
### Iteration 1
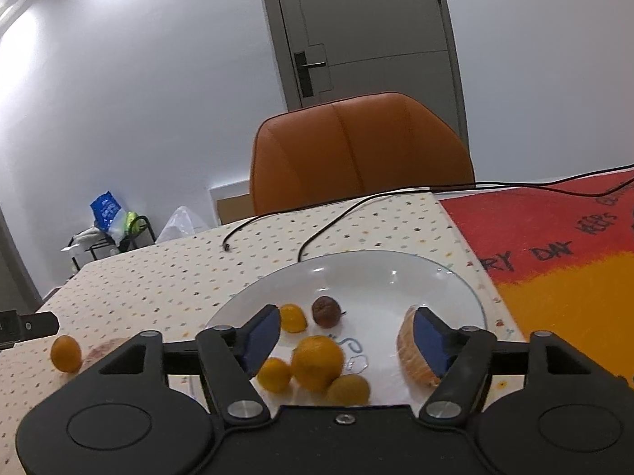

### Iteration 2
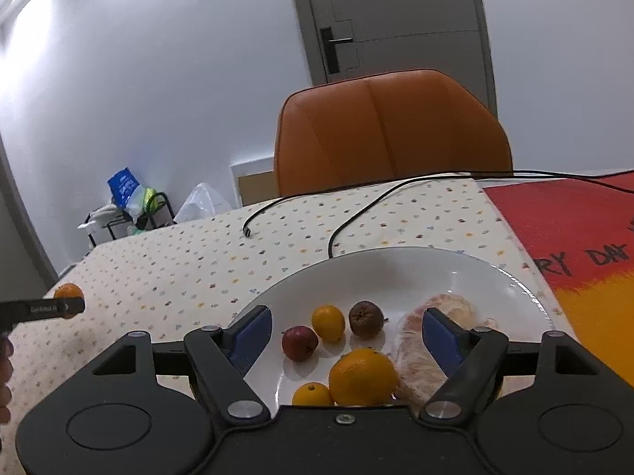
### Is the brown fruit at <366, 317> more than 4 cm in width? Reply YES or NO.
NO

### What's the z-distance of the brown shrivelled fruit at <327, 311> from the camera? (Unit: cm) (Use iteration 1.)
26.5 cm.

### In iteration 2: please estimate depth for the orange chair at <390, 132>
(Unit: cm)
Approximately 64.7 cm.

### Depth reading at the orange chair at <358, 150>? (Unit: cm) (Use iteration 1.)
Roughly 70.8 cm from the viewpoint.

